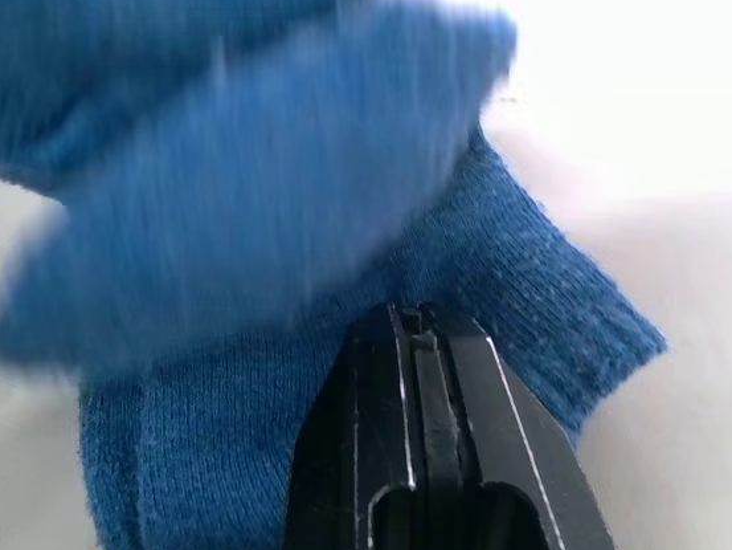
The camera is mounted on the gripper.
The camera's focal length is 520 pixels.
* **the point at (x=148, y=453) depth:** 86 millimetres.
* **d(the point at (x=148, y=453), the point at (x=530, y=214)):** 78 millimetres.
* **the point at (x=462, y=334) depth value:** 77 millimetres.
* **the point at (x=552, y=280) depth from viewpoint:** 88 millimetres.
